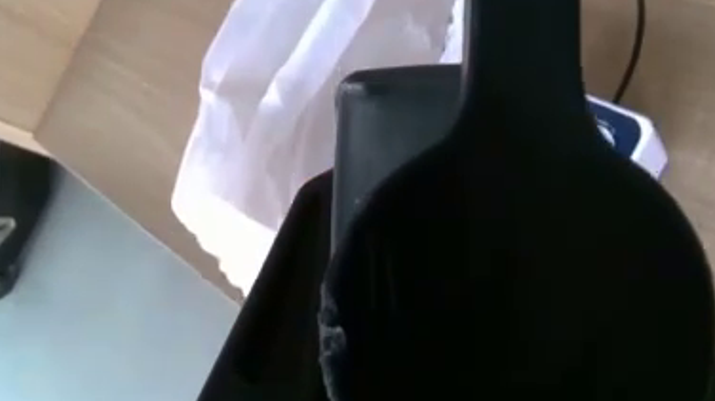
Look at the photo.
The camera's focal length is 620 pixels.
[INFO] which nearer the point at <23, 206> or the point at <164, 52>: The point at <164, 52>
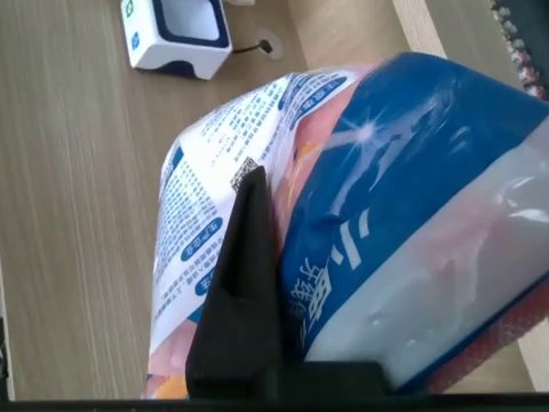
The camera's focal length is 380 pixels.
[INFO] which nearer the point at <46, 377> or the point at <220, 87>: The point at <46, 377>
